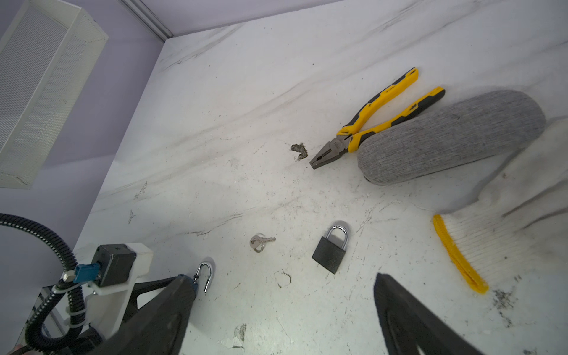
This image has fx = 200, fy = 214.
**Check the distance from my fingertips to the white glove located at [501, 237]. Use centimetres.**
Roughly 22 cm.

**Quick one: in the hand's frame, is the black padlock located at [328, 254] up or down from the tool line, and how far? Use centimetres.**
The gripper's vertical error to the black padlock located at [328, 254], expressed in its own frame, is 10 cm down.

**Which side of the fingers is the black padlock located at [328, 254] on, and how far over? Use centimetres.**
6 cm to the right or so.

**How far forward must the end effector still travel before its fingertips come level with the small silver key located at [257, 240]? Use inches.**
It's 6 in.

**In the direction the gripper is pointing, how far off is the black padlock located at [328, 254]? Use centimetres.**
Estimated 11 cm.

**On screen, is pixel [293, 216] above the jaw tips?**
Yes.

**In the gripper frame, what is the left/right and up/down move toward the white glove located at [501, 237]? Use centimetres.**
The in-plane displacement from the gripper axis to the white glove located at [501, 237] amounts to 20 cm to the right and 4 cm down.

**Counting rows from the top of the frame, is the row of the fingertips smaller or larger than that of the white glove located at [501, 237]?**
The row number is larger for the fingertips.

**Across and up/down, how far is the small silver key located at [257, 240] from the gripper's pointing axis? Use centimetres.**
The gripper should go 3 cm to the left and 12 cm down.

